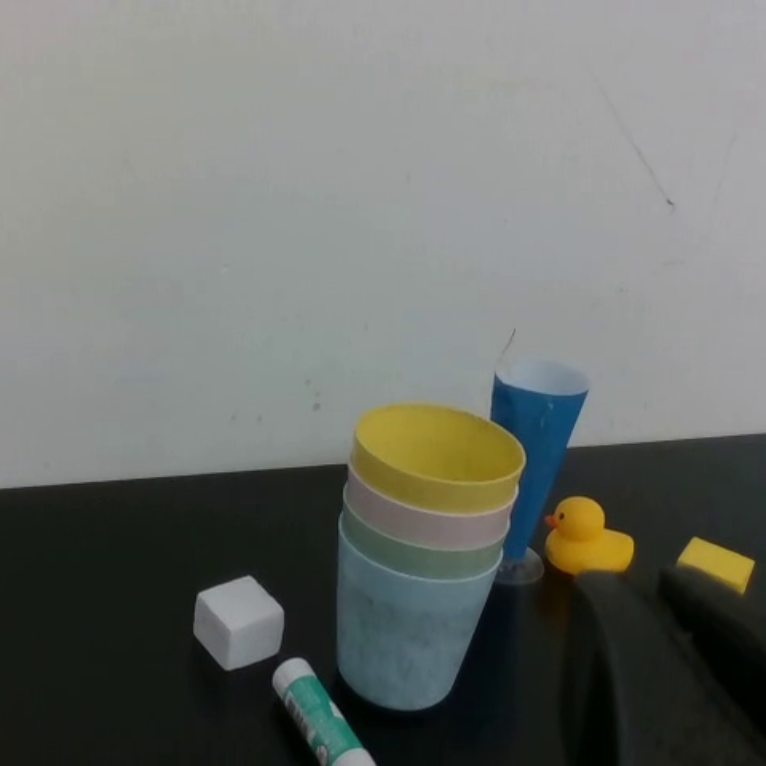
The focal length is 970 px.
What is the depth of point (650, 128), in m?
0.716
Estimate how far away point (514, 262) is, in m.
0.724
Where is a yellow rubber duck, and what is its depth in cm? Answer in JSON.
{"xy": [580, 546], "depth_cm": 61.5}
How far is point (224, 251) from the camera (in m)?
0.638
